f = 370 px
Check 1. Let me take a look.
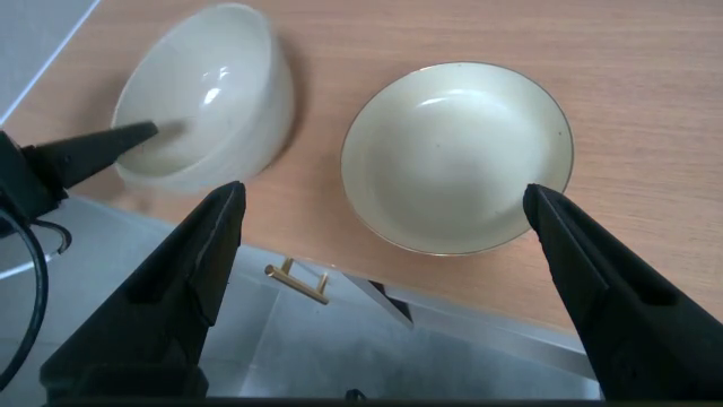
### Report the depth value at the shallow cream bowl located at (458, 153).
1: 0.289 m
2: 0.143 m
1

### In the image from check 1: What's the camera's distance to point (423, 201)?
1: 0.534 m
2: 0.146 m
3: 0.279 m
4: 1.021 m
3

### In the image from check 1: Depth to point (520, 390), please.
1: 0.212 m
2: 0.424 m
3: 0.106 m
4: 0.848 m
4

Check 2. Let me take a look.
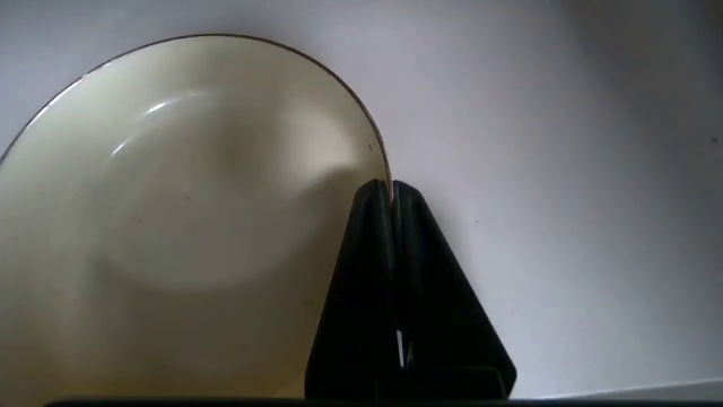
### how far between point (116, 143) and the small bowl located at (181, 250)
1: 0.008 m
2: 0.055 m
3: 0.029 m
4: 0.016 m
2

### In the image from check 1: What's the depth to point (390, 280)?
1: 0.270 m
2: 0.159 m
1

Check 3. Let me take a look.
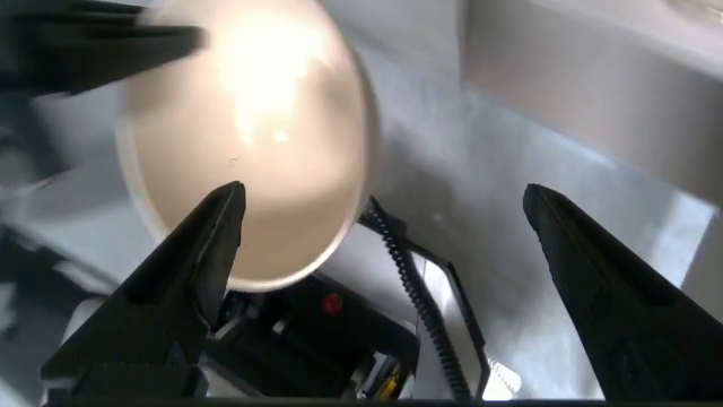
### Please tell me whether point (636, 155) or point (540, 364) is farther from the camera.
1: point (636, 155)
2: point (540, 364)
2

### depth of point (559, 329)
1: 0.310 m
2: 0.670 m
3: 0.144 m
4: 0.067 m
2

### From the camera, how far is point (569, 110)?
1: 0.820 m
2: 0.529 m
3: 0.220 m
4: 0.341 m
2

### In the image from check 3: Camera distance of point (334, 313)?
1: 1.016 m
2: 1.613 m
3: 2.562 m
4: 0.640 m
4

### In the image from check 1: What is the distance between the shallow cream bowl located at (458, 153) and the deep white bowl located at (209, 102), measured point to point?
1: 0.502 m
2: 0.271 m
2

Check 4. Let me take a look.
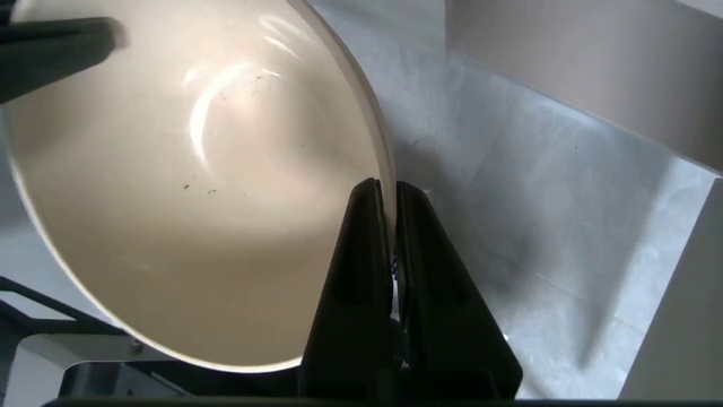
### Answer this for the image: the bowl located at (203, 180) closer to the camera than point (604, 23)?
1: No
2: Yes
2

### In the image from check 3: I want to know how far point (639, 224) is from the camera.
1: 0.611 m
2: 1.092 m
1

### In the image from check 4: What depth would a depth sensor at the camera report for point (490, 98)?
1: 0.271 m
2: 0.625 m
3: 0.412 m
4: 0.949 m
2

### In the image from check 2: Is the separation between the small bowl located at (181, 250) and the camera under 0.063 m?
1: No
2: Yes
1

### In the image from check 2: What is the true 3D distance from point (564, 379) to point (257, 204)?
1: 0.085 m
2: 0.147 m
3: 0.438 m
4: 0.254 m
2

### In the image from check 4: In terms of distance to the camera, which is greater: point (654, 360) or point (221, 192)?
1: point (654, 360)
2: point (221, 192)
1

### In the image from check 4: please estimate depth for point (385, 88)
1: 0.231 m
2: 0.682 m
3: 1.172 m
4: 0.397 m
2

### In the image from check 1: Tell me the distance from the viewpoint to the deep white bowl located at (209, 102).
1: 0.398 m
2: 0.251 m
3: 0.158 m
1

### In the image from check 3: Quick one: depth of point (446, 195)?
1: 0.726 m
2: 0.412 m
1

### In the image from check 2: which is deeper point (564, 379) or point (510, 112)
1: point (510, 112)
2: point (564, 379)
1

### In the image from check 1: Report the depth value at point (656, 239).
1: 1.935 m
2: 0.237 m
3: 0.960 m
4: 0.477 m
2

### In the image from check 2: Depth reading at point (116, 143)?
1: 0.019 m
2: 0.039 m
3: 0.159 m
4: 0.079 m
3

